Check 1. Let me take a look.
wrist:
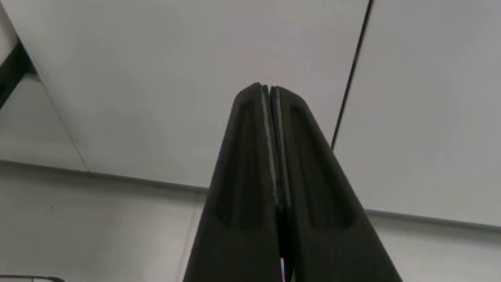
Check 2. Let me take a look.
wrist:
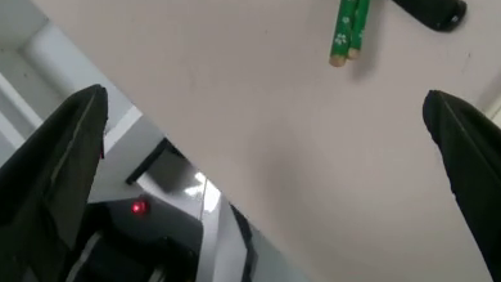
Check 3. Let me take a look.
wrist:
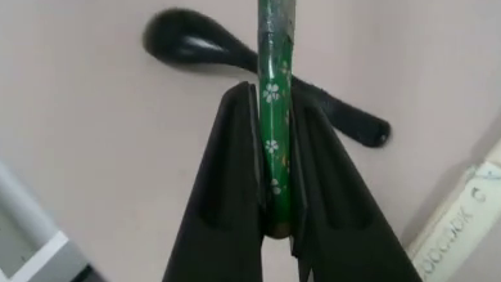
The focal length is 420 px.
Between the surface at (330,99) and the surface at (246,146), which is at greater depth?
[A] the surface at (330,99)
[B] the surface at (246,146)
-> A
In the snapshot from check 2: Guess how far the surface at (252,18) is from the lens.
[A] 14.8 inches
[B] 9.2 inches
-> B
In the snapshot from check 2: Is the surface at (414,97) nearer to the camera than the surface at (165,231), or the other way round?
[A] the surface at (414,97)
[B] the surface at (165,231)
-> A
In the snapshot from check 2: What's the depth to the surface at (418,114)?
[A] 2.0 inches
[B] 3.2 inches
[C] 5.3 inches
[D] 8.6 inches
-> D
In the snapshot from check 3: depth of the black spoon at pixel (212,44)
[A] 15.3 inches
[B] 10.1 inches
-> B
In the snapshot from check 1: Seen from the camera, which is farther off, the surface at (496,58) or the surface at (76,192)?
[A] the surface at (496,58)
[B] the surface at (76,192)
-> B
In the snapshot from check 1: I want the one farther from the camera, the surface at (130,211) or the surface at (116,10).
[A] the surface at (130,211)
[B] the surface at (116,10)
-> A
